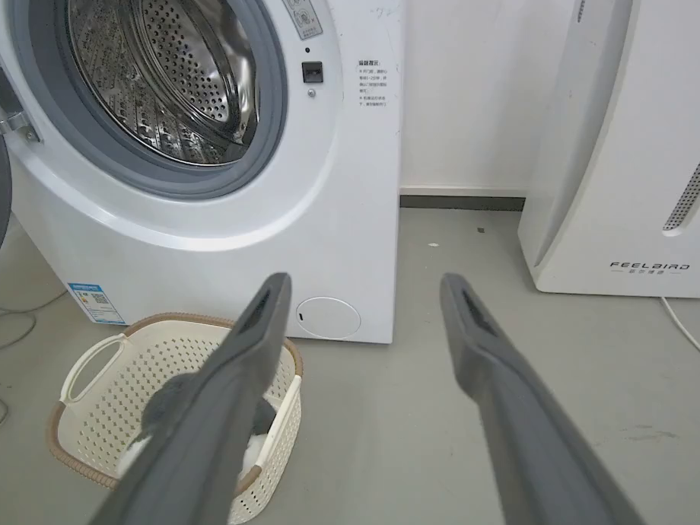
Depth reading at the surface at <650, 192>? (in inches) 22.7 inches
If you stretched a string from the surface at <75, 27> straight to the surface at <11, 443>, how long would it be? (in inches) 25.7 inches
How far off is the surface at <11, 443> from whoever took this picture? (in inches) 23.6 inches
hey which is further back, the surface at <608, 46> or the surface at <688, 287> the surface at <688, 287>
